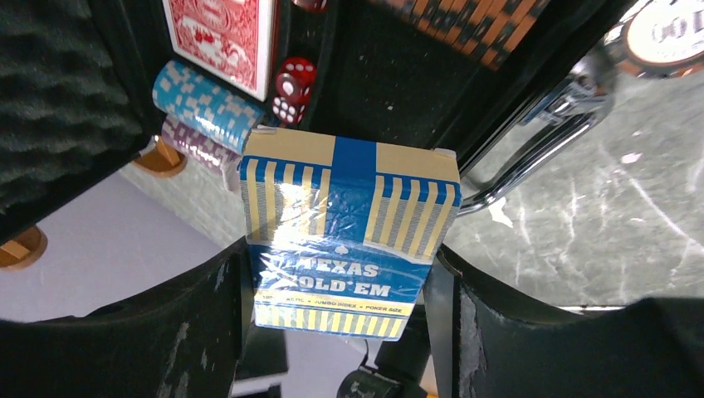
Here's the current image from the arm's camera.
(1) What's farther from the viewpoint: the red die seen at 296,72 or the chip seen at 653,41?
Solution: the red die
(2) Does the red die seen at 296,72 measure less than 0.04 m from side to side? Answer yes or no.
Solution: yes
